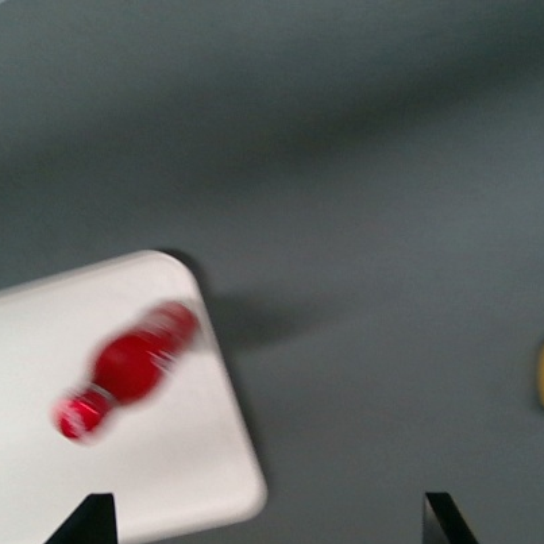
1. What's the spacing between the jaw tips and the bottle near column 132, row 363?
20.6cm
